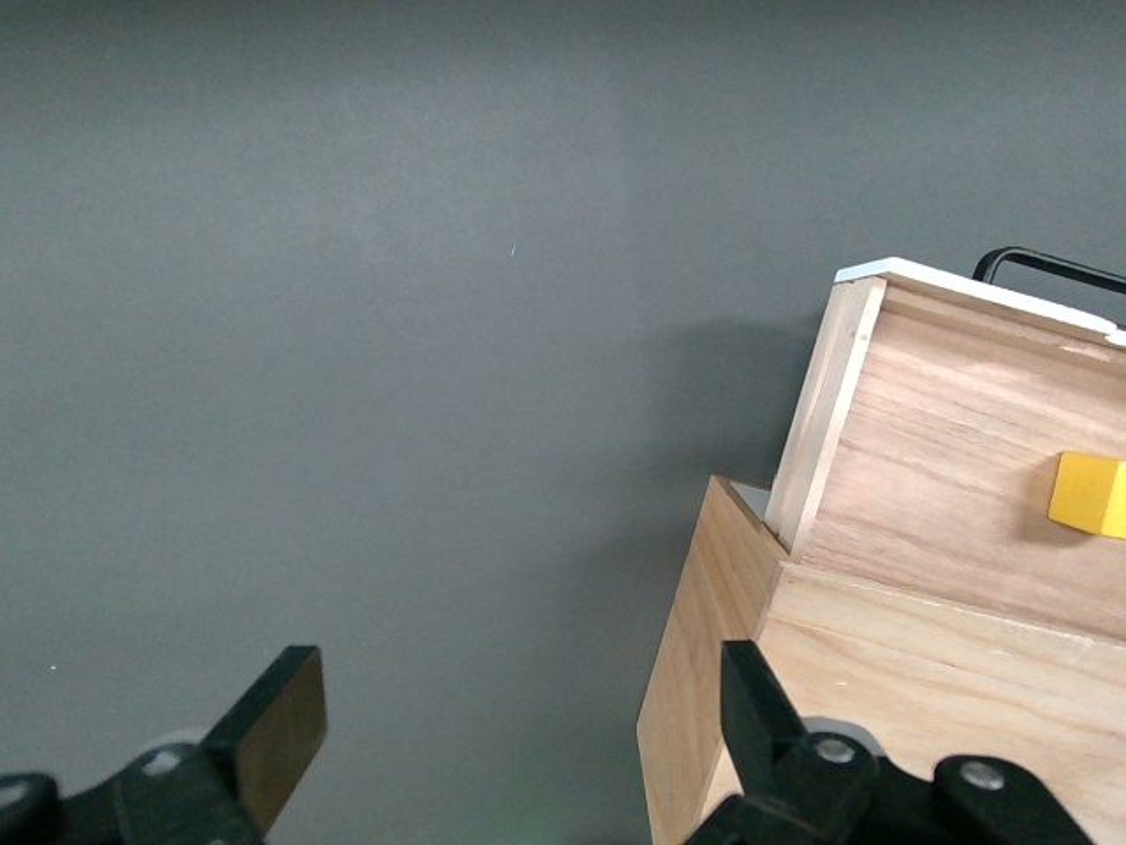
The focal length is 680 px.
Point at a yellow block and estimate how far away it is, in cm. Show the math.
Position in the image: (1088, 497)
Edge pixels: (1085, 531), (1098, 456)
Apparent size = √((1098 - 1085)² + (531 - 456)²) = 76 px
True size ≈ 5.1 cm
Distance = focal length · true size / apparent size = 680 · 5.1 / 76 = 45.6 cm
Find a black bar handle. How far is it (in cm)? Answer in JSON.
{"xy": [1033, 259], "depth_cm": 43.2}
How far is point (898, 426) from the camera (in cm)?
47.7
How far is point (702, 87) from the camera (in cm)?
53.6
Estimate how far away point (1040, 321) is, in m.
0.408
